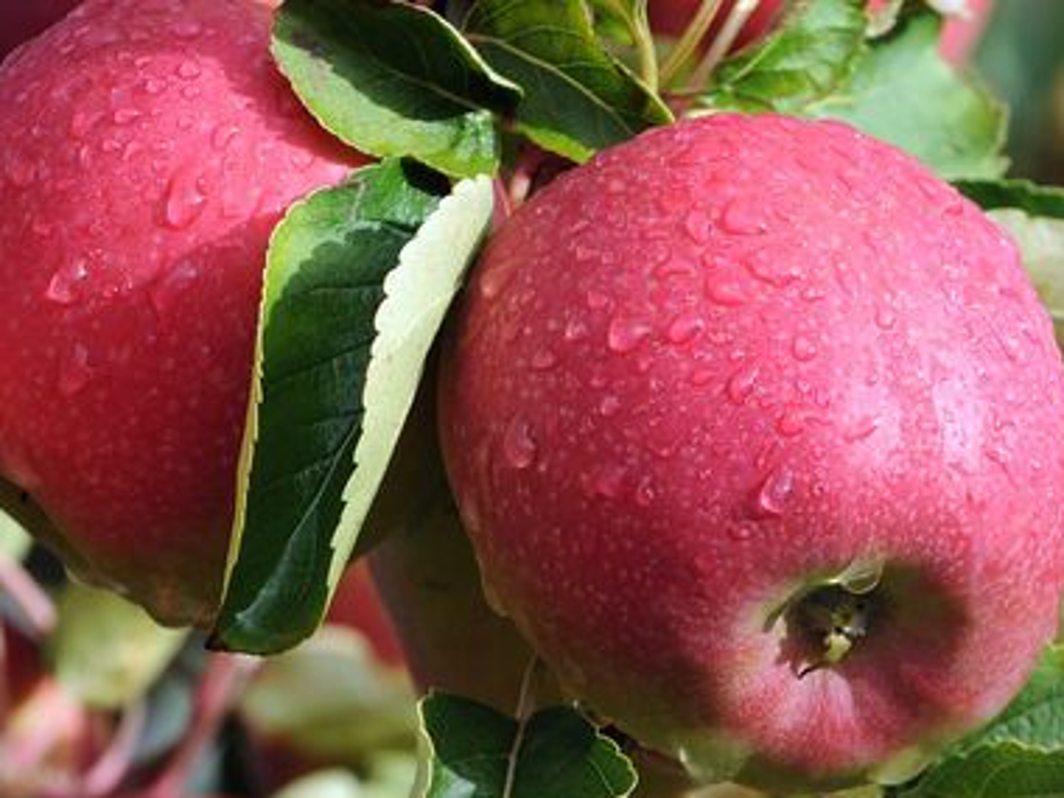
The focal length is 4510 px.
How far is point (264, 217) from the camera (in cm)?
52.3
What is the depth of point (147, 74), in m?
0.529
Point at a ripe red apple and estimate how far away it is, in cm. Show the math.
Position in the image: (768, 446)
Opposite edges: (600, 155), (936, 743)
Size in the image = √((936 - 600)² + (743 - 155)²) = 677 px
Physical size ≈ 7.7 cm
Distance = focal length · physical size / size in the image = 4510 · 7.7 / 677 = 51.3 cm
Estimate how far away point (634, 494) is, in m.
0.506
